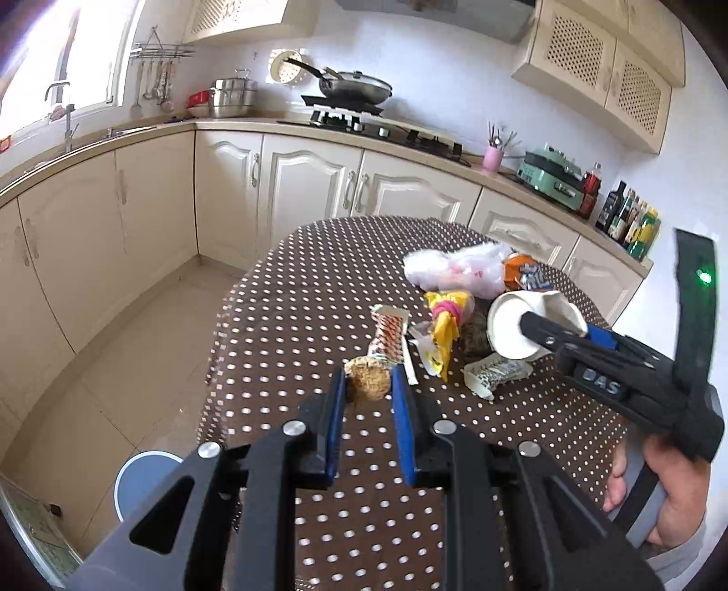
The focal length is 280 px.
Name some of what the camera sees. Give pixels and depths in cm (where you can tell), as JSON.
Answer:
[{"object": "green-printed wrapper", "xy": [495, 373], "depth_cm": 21.1}, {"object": "dotted table", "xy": [291, 291], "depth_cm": 25.5}, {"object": "blue bin", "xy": [141, 477]}, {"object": "yellow wrapper", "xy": [443, 328], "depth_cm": 20.9}, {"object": "cup", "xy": [505, 332], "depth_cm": 19.8}, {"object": "red-and-white wrapper", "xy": [387, 336], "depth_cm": 22.0}]

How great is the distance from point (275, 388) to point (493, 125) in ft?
4.757

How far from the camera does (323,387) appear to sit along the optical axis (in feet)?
0.599

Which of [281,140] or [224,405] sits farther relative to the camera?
[281,140]

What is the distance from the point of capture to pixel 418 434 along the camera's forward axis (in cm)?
7.2

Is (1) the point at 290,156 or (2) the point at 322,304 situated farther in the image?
(1) the point at 290,156

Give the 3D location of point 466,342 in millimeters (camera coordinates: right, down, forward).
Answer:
(89, 35, 240)

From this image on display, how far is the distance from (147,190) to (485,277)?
1.226 meters

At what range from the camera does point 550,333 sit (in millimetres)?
151

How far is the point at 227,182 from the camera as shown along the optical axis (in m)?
1.028

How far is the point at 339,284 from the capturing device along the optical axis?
0.278 metres

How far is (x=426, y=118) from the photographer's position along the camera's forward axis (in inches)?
45.05

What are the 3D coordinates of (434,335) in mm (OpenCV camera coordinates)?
(51, 24, 205)

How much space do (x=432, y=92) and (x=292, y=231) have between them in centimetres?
96.4

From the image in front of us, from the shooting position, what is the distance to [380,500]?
4.99 inches

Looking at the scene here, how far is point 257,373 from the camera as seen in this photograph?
17.8 cm

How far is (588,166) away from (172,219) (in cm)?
206.9

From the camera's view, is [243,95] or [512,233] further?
[243,95]
